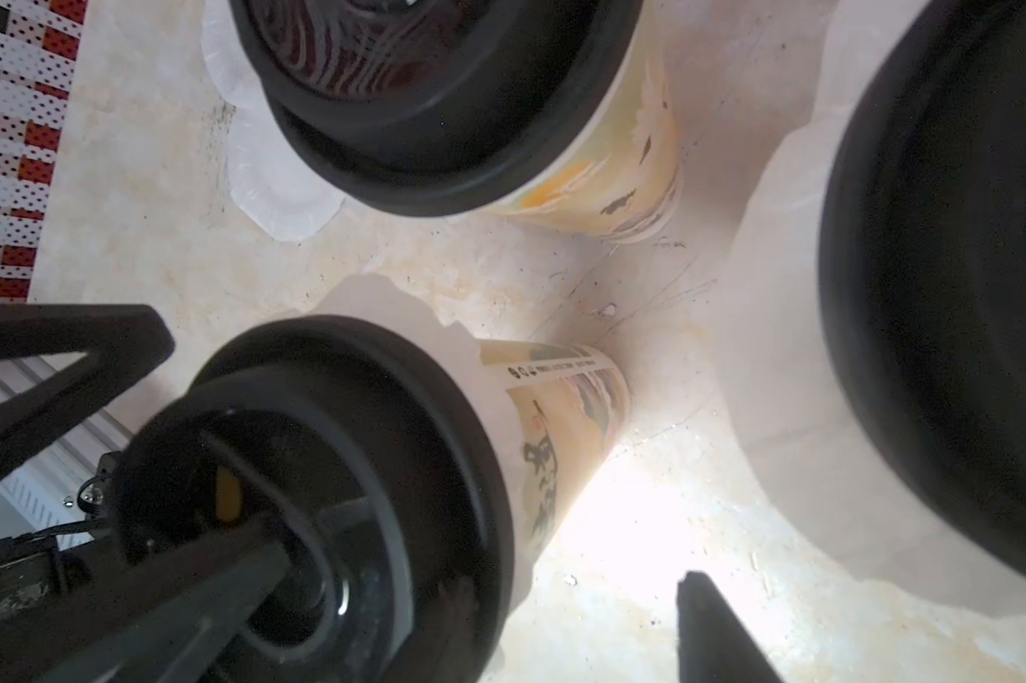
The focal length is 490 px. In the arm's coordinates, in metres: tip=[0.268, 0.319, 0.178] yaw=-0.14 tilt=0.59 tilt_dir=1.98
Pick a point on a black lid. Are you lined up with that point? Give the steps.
Black lid: pixel (437, 30)
Where the gripper would land: (682, 454)
Error right in the image ≈ -0.018 m
Error up in the image ≈ 0.098 m
Image right, in the arm's axes = (cos(yaw), sin(yaw)) = (cos(-0.14), sin(-0.14)) = (0.990, -0.140)
Image up, in the arm's axes = (-sin(yaw), cos(yaw)) = (0.140, 0.990)
Move = error right · image right + error up · image up = -0.018 · (0.990, -0.140) + 0.098 · (0.140, 0.990) = (-0.004, 0.100) m
Goal = tip + move = (0.268, 0.319) + (-0.004, 0.100) = (0.264, 0.419) m
Length of the move = √((-0.004)² + 0.100²) = 0.100 m
Lined up (within 0.02 m)? 0.100 ≥ 0.02, so no
